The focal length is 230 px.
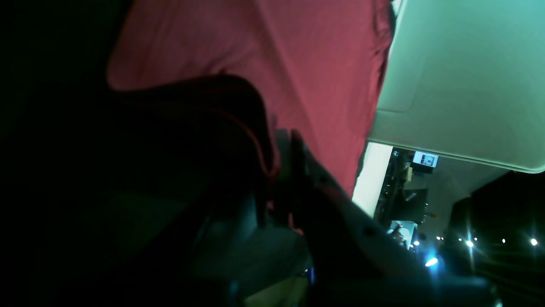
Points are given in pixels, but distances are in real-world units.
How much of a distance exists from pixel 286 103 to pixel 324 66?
0.366 ft

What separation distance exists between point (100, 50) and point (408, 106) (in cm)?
74.4

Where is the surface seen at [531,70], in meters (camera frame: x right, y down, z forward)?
(0.631, -0.211, 0.559)

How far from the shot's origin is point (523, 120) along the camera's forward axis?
1.824 ft

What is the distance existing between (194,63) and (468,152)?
0.708 meters

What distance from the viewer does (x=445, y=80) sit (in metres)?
0.640

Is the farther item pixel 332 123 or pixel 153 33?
pixel 332 123

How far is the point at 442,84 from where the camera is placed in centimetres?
64.3

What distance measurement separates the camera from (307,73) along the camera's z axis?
0.299 meters

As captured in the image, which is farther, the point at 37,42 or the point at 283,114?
the point at 283,114

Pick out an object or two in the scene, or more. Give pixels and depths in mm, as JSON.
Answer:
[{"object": "red fabric", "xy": [263, 64], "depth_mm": 222}]

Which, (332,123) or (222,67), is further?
(332,123)

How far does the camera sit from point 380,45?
54.5cm

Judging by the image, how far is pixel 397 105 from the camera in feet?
2.266

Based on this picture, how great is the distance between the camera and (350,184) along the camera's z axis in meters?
0.669

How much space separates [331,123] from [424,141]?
391 millimetres

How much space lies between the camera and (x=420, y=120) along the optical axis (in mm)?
659

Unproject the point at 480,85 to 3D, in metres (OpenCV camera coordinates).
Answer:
(0.537, -0.185, 0.602)
